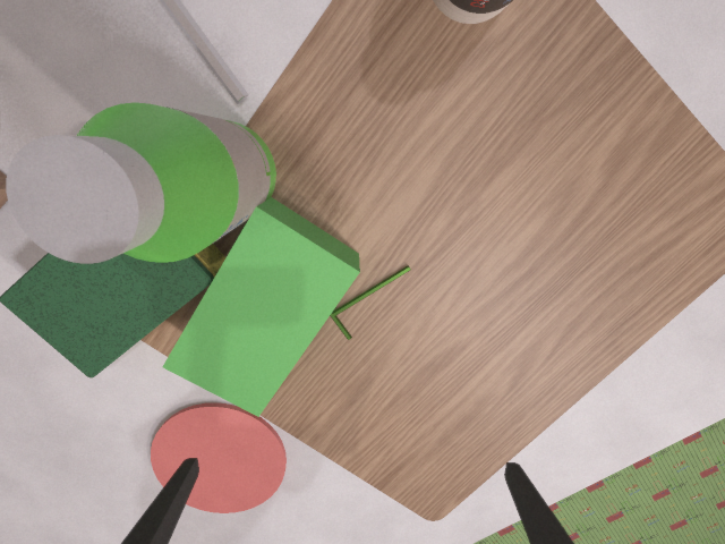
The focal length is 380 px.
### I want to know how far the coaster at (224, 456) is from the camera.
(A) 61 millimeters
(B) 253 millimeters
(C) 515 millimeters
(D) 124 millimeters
(B) 253 millimeters

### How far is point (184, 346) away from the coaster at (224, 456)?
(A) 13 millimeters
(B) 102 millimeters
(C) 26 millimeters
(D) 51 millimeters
(B) 102 millimeters

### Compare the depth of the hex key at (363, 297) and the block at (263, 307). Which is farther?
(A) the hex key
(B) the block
(A) the hex key

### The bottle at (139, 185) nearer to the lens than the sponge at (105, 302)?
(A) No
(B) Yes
(B) Yes

